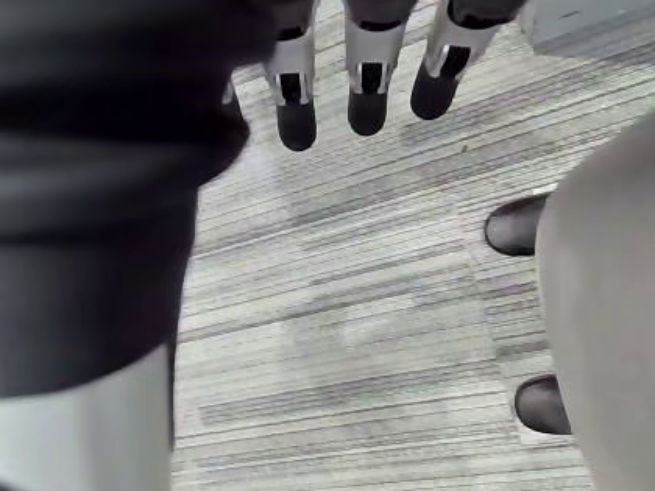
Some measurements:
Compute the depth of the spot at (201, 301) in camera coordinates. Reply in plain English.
The range from the camera to the spot at (201, 301) is 0.798 meters.
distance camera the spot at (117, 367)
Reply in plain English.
The camera is separated from the spot at (117, 367) by 0.053 meters.
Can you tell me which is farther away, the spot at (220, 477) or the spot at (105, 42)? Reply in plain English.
Between the spot at (220, 477) and the spot at (105, 42), the object deeper in the scene is the spot at (220, 477).
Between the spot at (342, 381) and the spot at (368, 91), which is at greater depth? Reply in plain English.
Of the spot at (342, 381) and the spot at (368, 91), the more distant from the viewpoint is the spot at (342, 381).
